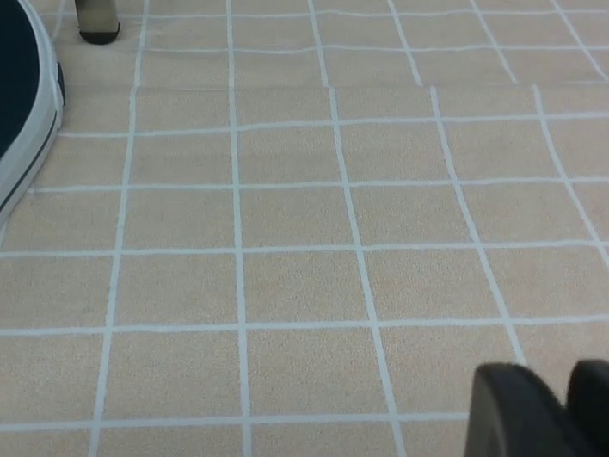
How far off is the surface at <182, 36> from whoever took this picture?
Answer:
0.444 m
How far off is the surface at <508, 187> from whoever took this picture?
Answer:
0.362 m
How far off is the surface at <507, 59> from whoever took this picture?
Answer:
0.443 m
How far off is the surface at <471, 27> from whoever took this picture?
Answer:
0.467 m
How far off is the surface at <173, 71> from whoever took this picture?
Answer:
0.416 m
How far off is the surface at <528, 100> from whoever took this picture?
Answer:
0.413 m
